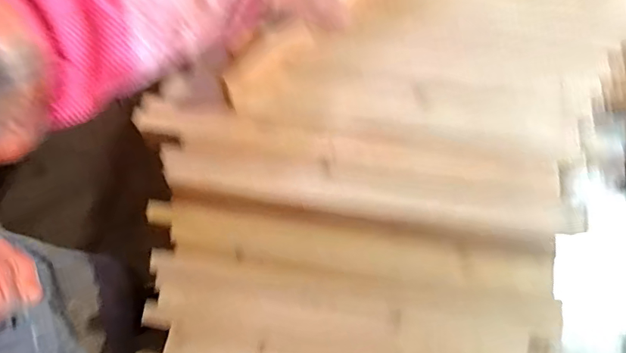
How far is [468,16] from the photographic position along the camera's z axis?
560 mm

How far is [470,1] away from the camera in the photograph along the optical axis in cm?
56.2

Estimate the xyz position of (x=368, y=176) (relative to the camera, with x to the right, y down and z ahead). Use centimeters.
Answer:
(6.1, 0.0, 49.8)

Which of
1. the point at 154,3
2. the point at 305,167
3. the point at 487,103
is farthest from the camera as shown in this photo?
the point at 487,103

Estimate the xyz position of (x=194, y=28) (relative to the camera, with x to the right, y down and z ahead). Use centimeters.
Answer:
(-9.9, -12.3, 36.7)

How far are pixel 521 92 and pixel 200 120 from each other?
1.272ft

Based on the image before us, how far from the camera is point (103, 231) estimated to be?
3.928 ft

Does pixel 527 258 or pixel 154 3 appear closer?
pixel 154 3

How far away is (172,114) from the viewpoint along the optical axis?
0.493 metres

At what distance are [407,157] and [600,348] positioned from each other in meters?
0.380

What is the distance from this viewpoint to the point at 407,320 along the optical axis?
512 millimetres

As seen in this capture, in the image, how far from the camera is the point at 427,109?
53.4 centimetres

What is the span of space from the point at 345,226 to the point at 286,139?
0.131m

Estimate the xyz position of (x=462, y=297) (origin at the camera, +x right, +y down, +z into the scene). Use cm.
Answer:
(17.0, 13.8, 51.8)

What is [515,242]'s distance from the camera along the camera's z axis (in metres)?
0.503

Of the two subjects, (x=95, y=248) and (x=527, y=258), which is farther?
(x=95, y=248)

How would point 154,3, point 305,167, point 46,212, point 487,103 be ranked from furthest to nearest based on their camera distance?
point 46,212 → point 487,103 → point 305,167 → point 154,3

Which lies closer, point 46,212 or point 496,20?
point 496,20

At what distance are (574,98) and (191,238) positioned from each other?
49.5 centimetres

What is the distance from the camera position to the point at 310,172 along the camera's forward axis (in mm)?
491

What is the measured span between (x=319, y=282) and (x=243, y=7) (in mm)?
309

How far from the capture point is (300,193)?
1.592ft

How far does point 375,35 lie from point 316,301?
31.7 centimetres
